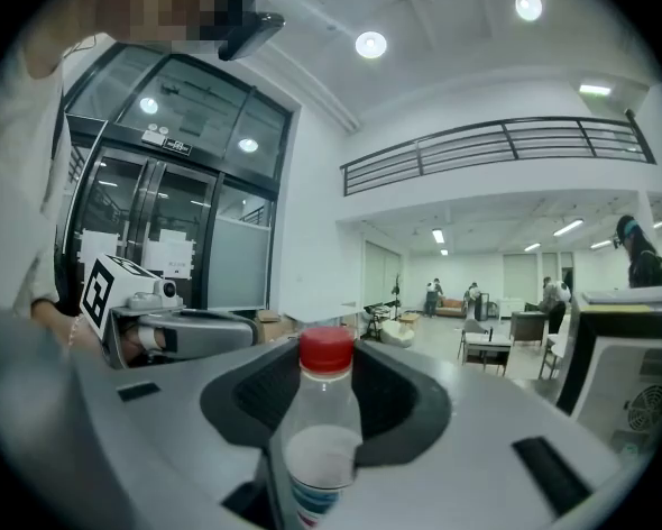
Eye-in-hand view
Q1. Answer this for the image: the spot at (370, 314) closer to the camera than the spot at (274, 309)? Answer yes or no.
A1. No.

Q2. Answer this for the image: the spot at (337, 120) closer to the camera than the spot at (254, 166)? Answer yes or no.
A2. No.

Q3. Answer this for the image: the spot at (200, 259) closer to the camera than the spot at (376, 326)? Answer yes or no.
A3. Yes.

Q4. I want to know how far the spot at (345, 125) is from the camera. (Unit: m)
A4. The depth of the spot at (345, 125) is 3.33 m.

